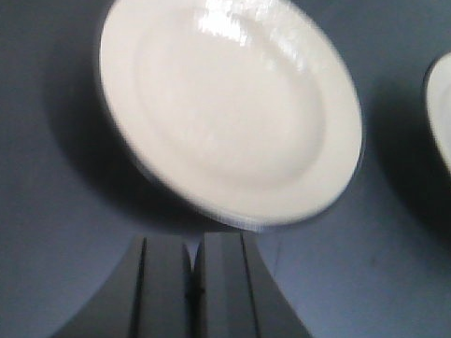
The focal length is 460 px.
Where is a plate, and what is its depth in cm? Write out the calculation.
Pixel: (228, 95)
Opposite edges: (109, 10), (349, 178)
Size in pixels = sqrt((349 - 109)^2 + (178 - 10)^2) = 293 px
True size ≈ 21.0 cm
Distance from the camera = focal length * true size / size in pixels = 460 * 21.0 / 293 = 33.0 cm
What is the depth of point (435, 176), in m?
0.471
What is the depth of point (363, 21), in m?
0.541
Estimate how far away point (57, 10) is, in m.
0.382
